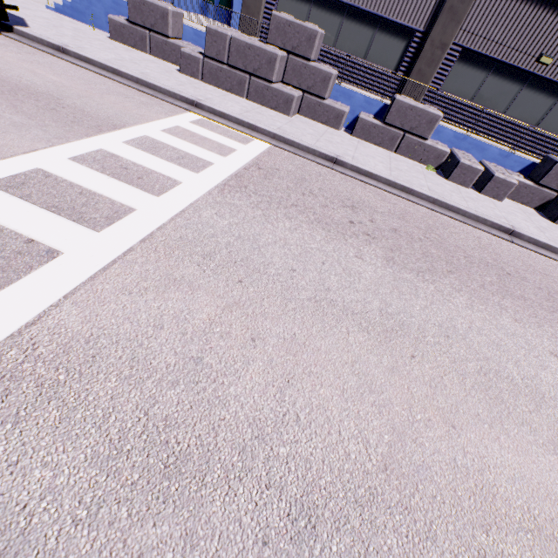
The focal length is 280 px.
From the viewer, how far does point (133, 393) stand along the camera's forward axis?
2.64 metres

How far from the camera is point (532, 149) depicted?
1255 cm

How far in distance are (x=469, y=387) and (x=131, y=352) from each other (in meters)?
4.36

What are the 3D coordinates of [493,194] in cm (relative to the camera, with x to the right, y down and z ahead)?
(832, -326, 1080)

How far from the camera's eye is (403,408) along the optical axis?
334 centimetres

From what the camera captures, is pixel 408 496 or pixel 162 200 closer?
pixel 408 496

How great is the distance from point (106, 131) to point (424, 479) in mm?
8477

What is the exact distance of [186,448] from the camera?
244 cm

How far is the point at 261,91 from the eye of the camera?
10992mm

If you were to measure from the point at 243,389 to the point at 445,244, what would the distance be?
6.59 m

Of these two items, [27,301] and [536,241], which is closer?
[27,301]

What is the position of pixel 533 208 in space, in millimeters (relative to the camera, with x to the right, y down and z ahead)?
(10526, -2907, 11555)

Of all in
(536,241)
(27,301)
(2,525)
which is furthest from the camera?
(536,241)

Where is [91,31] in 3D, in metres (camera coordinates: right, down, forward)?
(-8.34, -10.98, 12.39)

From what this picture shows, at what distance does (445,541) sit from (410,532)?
0.34 meters

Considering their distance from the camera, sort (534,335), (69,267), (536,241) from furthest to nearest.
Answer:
(536,241) → (534,335) → (69,267)

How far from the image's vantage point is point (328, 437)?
285cm

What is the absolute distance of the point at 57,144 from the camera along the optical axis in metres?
5.43

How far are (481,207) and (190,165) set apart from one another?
957 centimetres

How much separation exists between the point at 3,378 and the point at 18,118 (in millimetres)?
6083

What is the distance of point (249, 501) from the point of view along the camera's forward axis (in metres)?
2.30

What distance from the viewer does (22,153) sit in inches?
192
